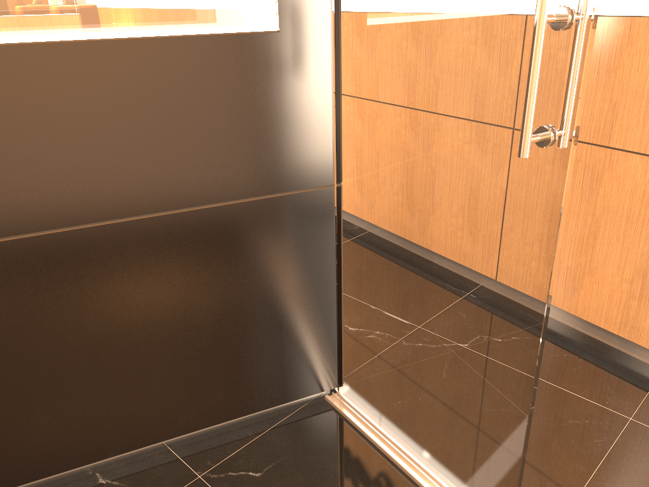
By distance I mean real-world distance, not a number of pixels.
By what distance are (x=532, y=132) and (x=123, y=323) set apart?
136cm

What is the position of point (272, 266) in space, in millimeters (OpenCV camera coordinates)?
(-183, 80, 1996)

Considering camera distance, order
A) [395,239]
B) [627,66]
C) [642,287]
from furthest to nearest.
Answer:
1. [642,287]
2. [627,66]
3. [395,239]

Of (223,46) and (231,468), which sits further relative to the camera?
(231,468)

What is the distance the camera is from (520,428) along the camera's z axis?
1.53m

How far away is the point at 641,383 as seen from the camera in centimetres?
241

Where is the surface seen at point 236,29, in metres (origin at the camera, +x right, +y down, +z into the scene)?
(-0.26, -0.63, 1.66)

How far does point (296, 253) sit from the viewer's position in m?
2.02

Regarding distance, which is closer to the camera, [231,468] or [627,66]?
[231,468]

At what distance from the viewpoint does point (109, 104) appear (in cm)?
158

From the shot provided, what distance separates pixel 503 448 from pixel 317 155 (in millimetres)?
1080

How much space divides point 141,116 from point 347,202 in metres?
0.72

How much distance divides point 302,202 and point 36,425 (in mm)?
1144

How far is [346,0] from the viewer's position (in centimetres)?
168

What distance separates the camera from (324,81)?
1825mm

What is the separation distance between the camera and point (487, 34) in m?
1.30

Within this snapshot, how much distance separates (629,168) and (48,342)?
228cm

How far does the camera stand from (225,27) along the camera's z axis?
164 centimetres

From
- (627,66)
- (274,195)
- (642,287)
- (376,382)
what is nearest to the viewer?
(274,195)

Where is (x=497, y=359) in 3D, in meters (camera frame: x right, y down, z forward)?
(0.47, 0.32, 1.53)

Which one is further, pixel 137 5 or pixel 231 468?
pixel 231 468

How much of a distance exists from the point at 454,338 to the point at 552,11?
91cm

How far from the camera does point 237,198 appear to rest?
185 cm
